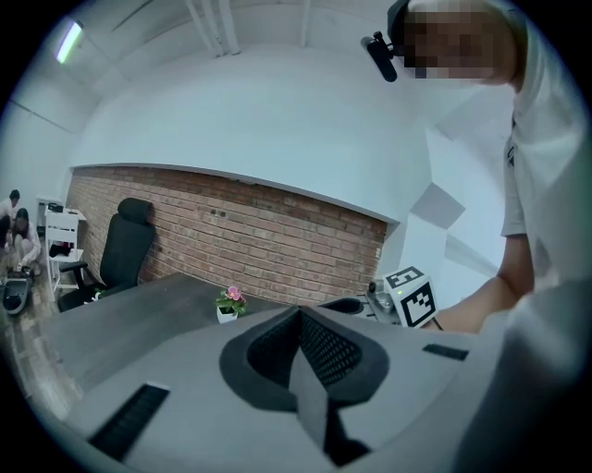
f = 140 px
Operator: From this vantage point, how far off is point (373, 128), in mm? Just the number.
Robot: 713
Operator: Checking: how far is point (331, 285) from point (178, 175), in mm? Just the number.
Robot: 1310
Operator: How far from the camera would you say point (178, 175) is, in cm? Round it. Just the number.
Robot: 79
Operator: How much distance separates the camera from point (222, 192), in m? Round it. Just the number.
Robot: 0.81
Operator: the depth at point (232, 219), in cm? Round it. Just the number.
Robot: 81
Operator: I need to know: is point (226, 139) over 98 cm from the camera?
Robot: No
